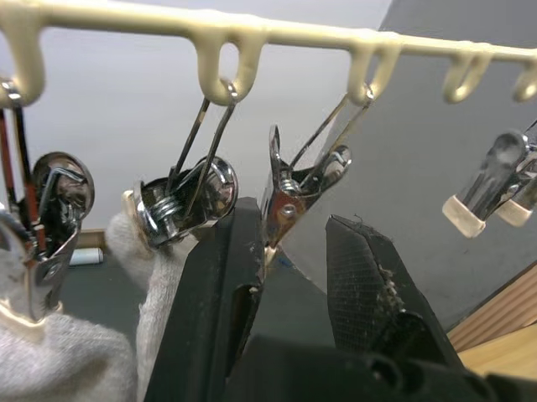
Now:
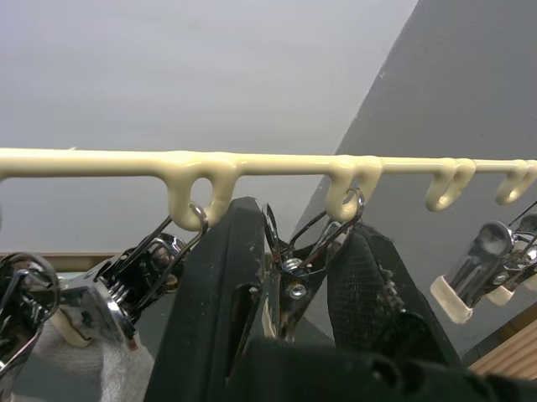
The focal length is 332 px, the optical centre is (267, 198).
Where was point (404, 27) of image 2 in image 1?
out of view
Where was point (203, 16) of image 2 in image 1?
out of view
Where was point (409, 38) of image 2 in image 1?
out of view
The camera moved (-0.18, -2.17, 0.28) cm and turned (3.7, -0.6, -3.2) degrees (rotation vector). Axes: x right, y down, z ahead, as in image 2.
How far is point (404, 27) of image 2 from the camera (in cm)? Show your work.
Same point in image 1: out of view, so can't triangulate
Estimated depth: about 74.1 cm
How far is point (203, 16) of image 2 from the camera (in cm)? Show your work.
Same point in image 1: out of view, so can't triangulate
Estimated depth: about 55.1 cm
